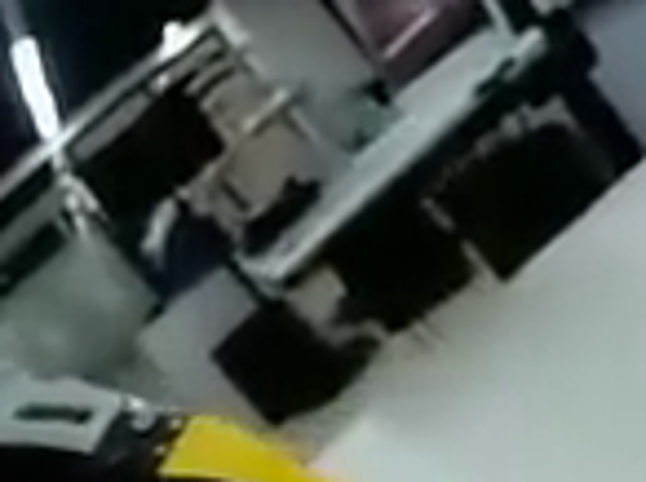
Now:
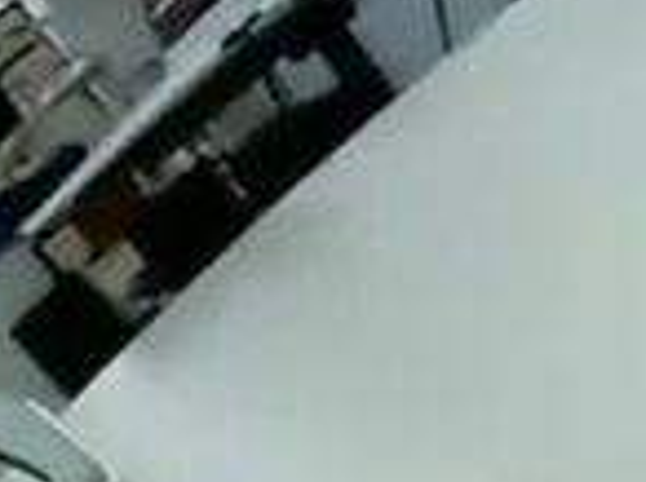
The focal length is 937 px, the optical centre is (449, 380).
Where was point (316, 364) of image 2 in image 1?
[620, 448]
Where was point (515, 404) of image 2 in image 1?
out of view
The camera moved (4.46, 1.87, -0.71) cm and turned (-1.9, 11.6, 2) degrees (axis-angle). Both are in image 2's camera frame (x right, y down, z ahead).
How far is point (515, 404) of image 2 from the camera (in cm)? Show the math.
Match in image 1: out of view, so can't triangulate
Estimated depth ~ 24.7 cm
